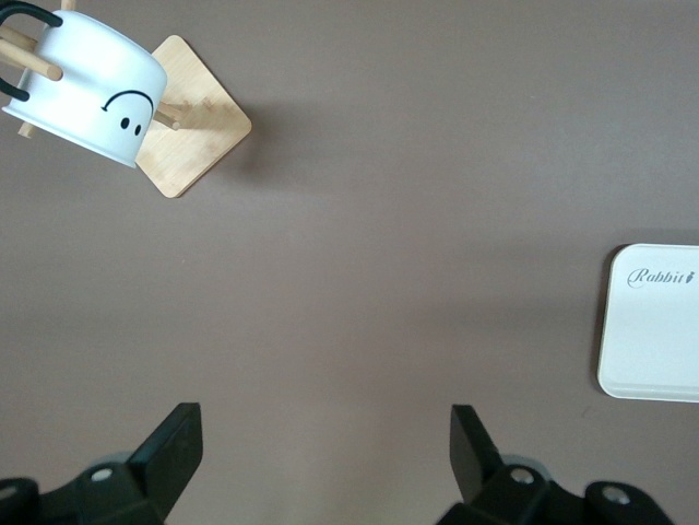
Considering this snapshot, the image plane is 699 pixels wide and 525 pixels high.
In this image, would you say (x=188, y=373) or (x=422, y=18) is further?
(x=188, y=373)

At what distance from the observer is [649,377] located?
1.965 feet

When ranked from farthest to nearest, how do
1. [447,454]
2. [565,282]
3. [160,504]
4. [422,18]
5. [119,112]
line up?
[447,454], [565,282], [422,18], [119,112], [160,504]

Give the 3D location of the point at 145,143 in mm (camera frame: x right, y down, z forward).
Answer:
(-287, -171, 583)

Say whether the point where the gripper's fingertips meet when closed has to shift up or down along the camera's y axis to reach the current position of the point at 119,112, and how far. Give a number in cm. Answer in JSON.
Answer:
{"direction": "up", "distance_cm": 18.0}

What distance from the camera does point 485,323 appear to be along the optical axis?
1.978 ft

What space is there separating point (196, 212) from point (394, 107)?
31.3 centimetres

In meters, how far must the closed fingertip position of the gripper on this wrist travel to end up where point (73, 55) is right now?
0.314

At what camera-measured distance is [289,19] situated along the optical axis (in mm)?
557

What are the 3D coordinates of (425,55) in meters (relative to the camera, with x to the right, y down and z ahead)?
(0.095, -0.279, 0.555)

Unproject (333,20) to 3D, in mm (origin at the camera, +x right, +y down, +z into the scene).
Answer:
(-26, -325, 554)

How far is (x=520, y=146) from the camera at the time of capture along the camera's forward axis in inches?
22.25

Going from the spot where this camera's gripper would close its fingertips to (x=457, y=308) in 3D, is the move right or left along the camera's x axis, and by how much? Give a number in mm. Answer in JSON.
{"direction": "right", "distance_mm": 158}

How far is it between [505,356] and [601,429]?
0.599ft

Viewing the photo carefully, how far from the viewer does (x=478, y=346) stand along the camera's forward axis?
0.608 metres

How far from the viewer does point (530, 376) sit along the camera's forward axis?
611 millimetres

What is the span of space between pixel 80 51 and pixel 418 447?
0.616 metres

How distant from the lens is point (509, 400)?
24.31 inches

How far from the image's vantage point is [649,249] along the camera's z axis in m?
0.572

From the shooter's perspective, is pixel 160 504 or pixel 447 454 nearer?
pixel 160 504

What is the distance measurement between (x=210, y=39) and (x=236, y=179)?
18.8 cm

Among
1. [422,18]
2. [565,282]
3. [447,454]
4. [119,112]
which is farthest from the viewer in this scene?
[447,454]

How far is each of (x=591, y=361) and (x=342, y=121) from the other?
488mm

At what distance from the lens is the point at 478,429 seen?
13.1cm

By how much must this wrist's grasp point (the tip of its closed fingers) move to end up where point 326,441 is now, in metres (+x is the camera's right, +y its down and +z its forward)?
(-0.031, 0.202, 0.477)

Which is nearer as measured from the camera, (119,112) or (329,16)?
(119,112)

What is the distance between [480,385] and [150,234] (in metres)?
0.527
